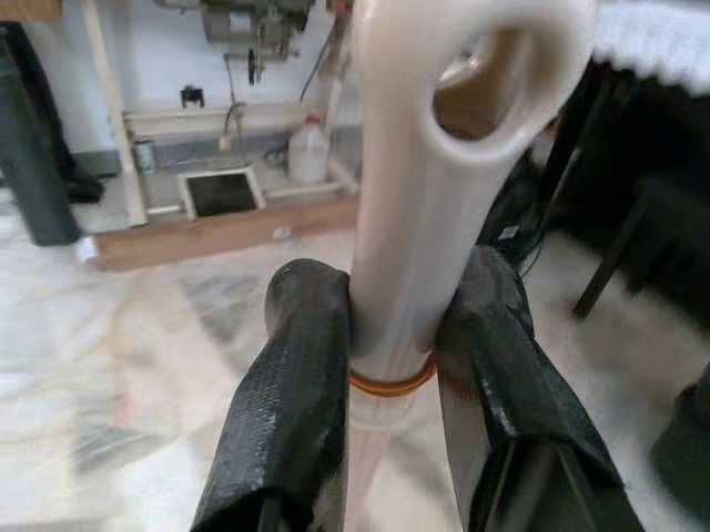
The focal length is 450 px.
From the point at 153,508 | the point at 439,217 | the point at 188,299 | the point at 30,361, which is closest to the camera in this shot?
the point at 439,217

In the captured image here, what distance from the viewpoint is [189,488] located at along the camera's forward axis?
0.843 m

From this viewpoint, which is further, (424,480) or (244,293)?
(244,293)

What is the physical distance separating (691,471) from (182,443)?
97.1 cm

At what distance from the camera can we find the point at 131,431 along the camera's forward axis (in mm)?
908

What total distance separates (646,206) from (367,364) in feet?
3.780

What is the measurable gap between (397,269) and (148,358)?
1104 millimetres

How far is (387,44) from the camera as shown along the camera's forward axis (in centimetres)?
7.0

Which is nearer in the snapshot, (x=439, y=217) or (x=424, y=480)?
(x=439, y=217)

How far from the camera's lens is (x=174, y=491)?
836mm

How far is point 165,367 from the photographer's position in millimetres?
1026

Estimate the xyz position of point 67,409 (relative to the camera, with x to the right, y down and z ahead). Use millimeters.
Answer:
(-601, 297, 927)

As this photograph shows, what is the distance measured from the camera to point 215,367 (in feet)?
3.414

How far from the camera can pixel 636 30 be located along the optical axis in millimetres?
1035

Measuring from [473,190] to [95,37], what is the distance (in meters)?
1.421

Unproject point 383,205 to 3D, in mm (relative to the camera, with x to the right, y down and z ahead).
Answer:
(4, -9, 69)

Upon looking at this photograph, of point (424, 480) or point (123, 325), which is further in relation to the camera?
point (123, 325)

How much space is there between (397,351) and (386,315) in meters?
0.011

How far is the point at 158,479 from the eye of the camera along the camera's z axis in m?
0.848

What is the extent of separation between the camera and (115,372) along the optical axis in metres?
1.000

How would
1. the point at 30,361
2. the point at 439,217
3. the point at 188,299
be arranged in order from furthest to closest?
the point at 188,299, the point at 30,361, the point at 439,217

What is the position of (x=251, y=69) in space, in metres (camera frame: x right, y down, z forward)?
(-0.283, -0.511, 1.181)

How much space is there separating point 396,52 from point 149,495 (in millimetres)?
968
